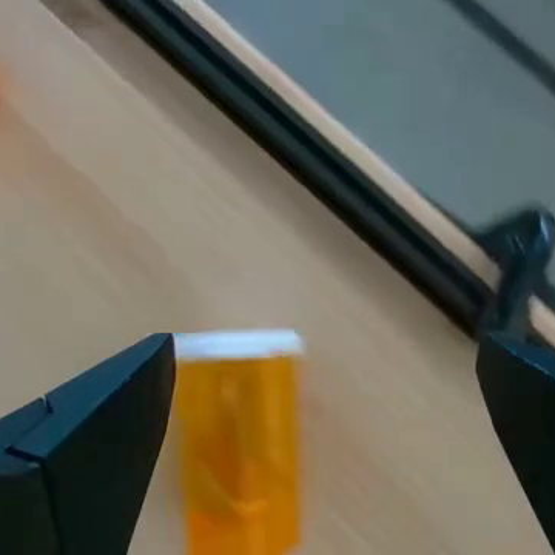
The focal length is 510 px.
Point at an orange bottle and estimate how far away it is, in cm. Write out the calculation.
Location: (238, 364)
Endpoints: (184, 442), (298, 442)
Size in pixels = 298 - 184 = 114 px
Actual size ≈ 4.9 cm
Depth = focal length * actual size / size in pixels = 510 * 4.9 / 114 = 21.9 cm
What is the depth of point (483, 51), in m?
1.354
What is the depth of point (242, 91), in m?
0.246
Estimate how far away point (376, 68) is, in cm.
126.7
